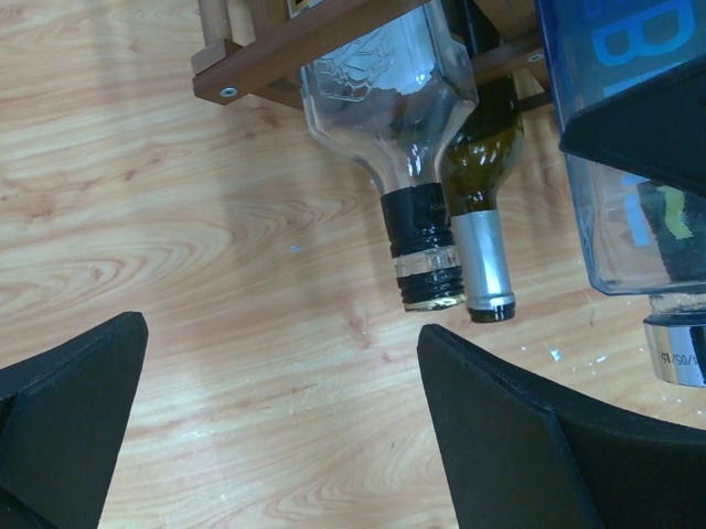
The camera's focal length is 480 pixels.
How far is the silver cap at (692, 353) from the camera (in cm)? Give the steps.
True size ≈ 2.1 cm
Edge pixels: (692, 386), (693, 325)
Apparent size = √((693 − 692)² + (386 − 325)²) = 61 px
Distance = focal length × true size / apparent size = 480 × 2.1 / 61 = 16.5 cm
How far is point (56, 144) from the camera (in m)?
0.35
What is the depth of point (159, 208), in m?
0.36
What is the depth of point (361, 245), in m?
0.38
